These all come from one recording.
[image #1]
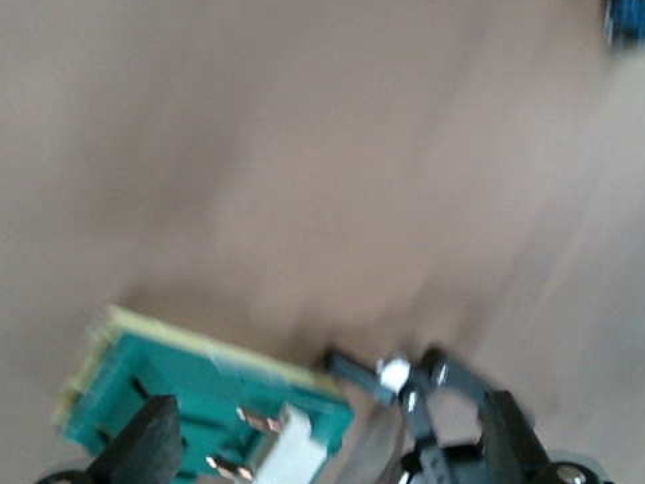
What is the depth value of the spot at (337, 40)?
212 millimeters
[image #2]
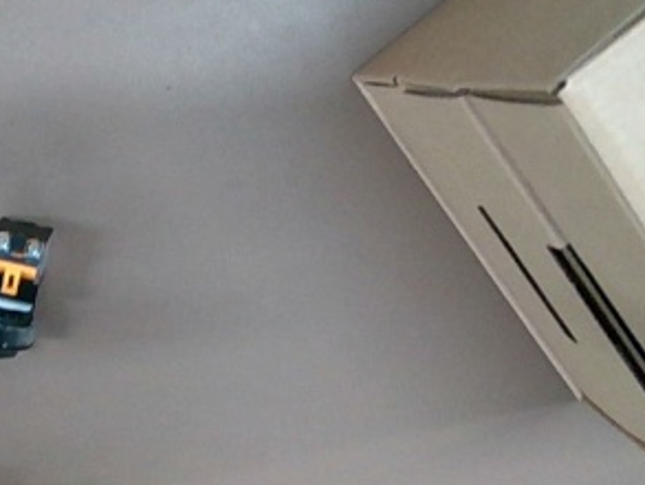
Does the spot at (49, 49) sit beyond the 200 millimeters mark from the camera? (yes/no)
Yes
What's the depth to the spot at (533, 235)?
364 millimeters
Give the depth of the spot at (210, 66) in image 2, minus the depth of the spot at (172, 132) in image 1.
262 millimeters
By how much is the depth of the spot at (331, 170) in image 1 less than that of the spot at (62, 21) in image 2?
207 millimeters
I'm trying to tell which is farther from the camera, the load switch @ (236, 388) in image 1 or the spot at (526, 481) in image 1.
The load switch @ (236, 388) in image 1
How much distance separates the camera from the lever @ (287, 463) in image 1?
230 millimeters
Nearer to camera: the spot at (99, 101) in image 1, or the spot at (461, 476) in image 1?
The spot at (99, 101) in image 1
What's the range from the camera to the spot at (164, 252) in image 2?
475 millimeters
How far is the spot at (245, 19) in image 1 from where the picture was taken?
194 millimeters
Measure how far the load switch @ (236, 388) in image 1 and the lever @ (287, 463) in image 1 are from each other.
43 millimeters
